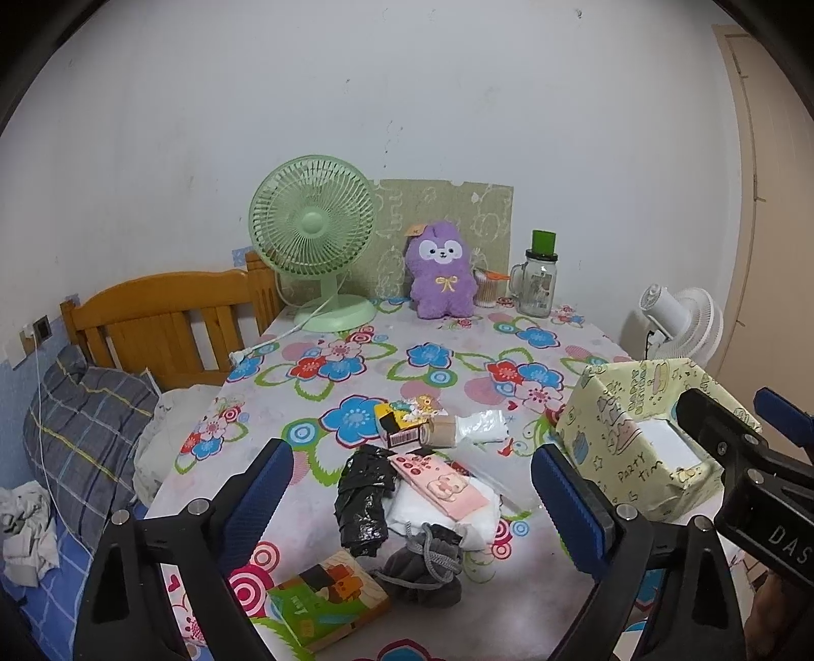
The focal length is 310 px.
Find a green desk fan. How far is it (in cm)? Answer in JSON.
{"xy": [312, 214], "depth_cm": 43.5}
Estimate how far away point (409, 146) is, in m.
0.588
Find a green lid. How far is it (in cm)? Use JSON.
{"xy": [541, 239], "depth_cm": 58.2}
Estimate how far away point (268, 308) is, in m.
0.695
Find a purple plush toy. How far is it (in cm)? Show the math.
Position in the image: (445, 285)
Edges: (413, 275), (469, 266)
Size in pixels = √((469 − 413)² + (275 − 266)²) = 57 px
Real size ≈ 12.0 cm
Depth = focal length × real size / size in pixels = 310 × 12.0 / 57 = 65.3 cm
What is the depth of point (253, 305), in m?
0.686
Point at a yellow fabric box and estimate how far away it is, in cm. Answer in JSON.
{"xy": [617, 404], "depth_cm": 22.0}
